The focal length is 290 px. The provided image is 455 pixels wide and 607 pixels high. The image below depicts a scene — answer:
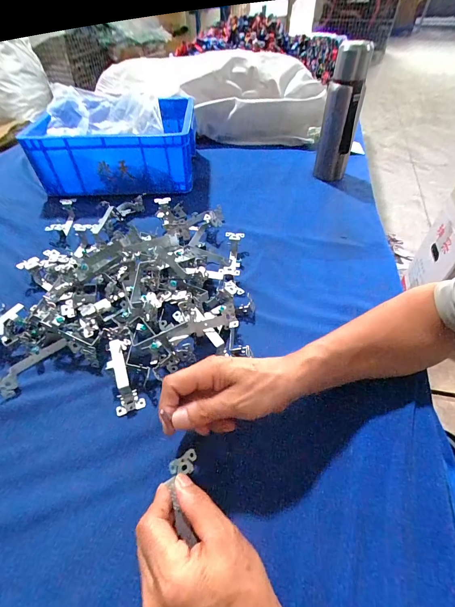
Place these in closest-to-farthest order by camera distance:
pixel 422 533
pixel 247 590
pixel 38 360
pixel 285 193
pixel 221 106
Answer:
pixel 247 590
pixel 422 533
pixel 38 360
pixel 285 193
pixel 221 106

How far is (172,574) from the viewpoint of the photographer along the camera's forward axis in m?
0.192

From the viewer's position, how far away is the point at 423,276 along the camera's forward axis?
1014 millimetres

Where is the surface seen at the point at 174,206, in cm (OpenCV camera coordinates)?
(-10.8, -19.7, 59.8)

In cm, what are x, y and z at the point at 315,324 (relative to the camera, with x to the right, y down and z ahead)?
(12.8, 3.0, 42.8)

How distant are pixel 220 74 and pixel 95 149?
0.391m

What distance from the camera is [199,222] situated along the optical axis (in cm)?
56.6

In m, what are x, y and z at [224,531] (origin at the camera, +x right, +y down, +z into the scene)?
(-0.002, 0.173, 0.223)

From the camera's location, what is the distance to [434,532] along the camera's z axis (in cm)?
32.8

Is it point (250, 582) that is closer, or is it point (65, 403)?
point (250, 582)

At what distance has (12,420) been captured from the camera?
340mm

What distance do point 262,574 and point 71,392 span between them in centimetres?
27.9

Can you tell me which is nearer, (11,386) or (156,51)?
(11,386)

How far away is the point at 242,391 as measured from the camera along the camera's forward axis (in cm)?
27.0

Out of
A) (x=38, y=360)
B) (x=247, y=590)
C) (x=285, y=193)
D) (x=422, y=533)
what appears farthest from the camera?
(x=285, y=193)

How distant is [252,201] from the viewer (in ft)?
2.136

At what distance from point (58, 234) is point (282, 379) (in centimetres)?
49.2

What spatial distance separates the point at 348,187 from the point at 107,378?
0.616m

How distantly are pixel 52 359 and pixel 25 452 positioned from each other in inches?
4.45

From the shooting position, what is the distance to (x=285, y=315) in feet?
1.433

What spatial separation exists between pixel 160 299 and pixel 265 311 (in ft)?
0.508

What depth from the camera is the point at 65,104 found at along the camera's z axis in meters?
0.635

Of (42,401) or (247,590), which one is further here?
(42,401)
